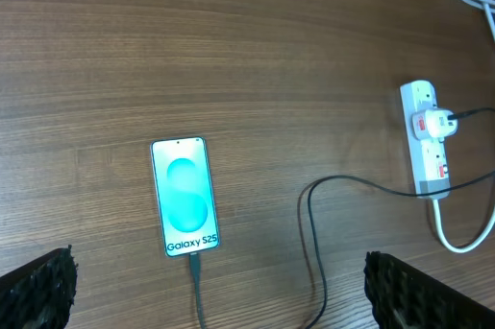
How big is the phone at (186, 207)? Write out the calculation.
True size: about 14.5 cm
Edges: (176, 139), (193, 252)
Apparent size = sqrt((193 - 176)^2 + (252 - 139)^2) = 114 px
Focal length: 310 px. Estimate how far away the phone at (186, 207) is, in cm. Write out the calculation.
Depth = focal length * true size / apparent size = 310 * 14.5 / 114 = 39.4 cm
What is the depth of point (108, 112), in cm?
38.6
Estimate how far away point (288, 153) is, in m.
0.463
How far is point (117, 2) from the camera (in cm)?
40.7
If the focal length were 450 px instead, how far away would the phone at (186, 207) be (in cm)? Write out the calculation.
Depth = focal length * true size / apparent size = 450 * 14.5 / 114 = 57.2 cm
